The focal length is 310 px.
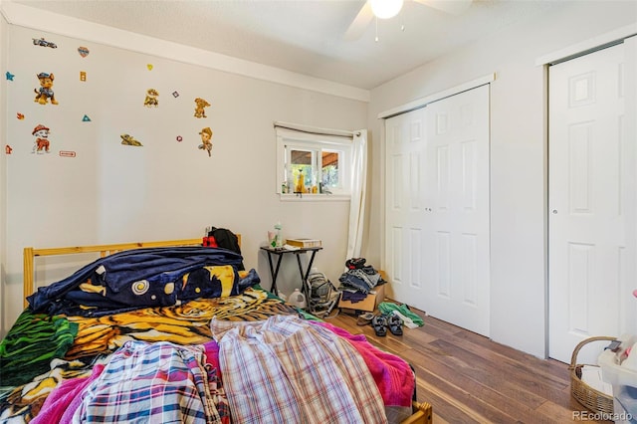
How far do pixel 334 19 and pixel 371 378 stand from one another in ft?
7.58

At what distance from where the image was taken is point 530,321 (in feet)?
7.57

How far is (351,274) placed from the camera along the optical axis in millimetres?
3281

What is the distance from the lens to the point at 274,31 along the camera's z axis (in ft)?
8.06

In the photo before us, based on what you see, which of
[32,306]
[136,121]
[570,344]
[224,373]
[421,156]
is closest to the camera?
[224,373]

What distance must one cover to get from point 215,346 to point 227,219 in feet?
6.24

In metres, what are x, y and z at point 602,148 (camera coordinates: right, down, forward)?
(1.78, -0.40, 1.97)

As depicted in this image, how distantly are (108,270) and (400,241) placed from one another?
2646mm

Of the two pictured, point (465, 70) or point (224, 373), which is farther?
point (465, 70)

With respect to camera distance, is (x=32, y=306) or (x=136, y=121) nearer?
(x=32, y=306)

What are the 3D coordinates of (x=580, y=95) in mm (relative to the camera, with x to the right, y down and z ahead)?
(1725, -769, 2068)

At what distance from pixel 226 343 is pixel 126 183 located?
197 cm

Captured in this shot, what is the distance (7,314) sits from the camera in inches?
83.0

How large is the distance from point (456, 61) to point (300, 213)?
2043 millimetres

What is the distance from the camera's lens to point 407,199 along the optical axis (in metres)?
3.33

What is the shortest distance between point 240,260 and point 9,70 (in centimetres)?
199

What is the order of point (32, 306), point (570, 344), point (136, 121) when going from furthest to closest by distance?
point (136, 121), point (570, 344), point (32, 306)

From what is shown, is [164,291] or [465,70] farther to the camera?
[465,70]

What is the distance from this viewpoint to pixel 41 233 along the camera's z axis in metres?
2.19

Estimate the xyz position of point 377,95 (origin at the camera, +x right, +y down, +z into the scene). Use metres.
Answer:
(0.69, -1.37, 3.68)

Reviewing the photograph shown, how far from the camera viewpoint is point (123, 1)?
209 cm

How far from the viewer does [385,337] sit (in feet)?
8.54

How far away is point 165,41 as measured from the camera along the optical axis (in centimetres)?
260
